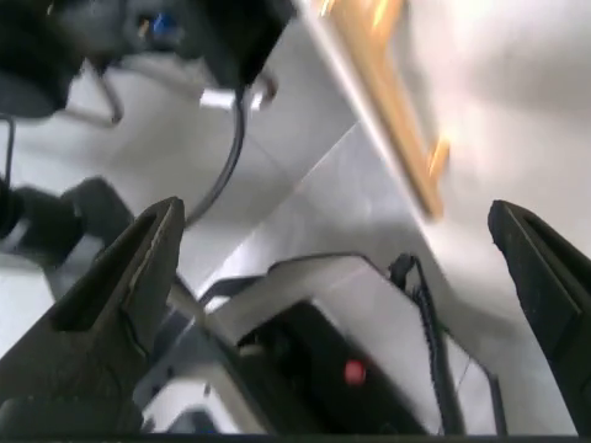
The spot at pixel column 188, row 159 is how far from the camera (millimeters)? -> 843 mm.
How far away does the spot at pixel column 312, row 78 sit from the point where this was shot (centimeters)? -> 79.1 cm.
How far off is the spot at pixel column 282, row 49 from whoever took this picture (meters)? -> 0.718 m.
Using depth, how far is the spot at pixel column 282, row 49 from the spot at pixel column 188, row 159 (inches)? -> 11.5 in.
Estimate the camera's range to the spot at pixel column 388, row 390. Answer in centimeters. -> 70.3 cm.
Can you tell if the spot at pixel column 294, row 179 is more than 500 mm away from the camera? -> Yes.
